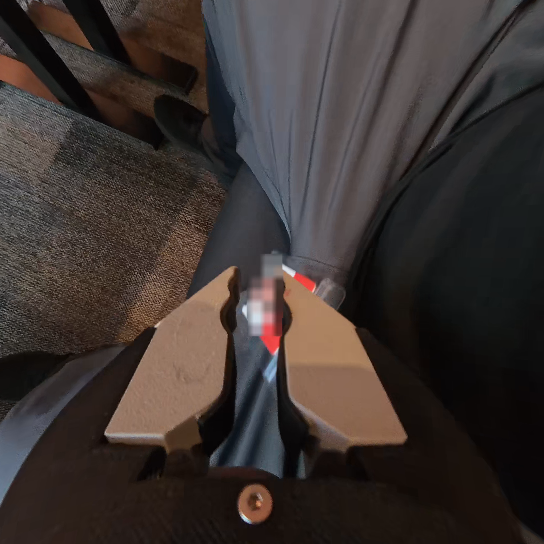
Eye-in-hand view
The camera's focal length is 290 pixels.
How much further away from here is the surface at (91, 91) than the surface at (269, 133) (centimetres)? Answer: approx. 68 centimetres
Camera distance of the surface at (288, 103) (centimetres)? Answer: approx. 21 centimetres
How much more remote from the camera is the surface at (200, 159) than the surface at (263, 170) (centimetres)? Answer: approx. 63 centimetres
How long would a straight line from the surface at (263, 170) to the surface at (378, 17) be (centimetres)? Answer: approx. 11 centimetres
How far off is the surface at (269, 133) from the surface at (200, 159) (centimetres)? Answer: approx. 71 centimetres
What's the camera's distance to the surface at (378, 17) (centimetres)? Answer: approx. 21 centimetres
